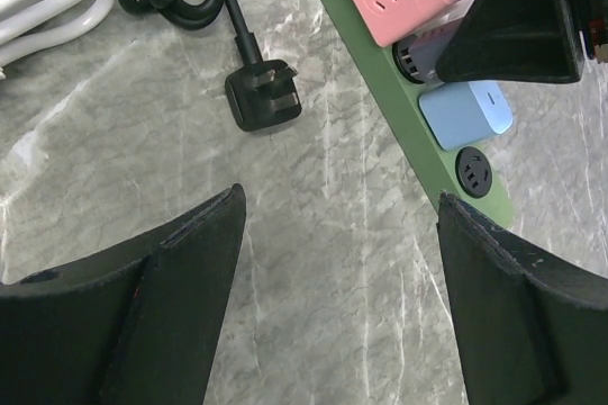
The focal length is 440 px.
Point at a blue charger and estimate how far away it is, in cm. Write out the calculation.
Location: (468, 111)
Edges: (428, 124), (504, 98)
Size in the image = sqrt((504 - 428)^2 + (124 - 98)^2) = 80 px
Real size: about 5.0 cm
Depth = focal length * real size / size in the image = 440 * 5.0 / 80 = 27.5 cm
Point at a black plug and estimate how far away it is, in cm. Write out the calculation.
Location: (261, 89)
Edges: (249, 42), (273, 125)
Size in the image = sqrt((273 - 249)^2 + (125 - 42)^2) = 86 px
Real size: about 4.8 cm
Depth = focal length * real size / size in the image = 440 * 4.8 / 86 = 24.6 cm
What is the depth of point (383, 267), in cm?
27.9
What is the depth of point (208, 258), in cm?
11.4
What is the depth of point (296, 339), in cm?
23.4
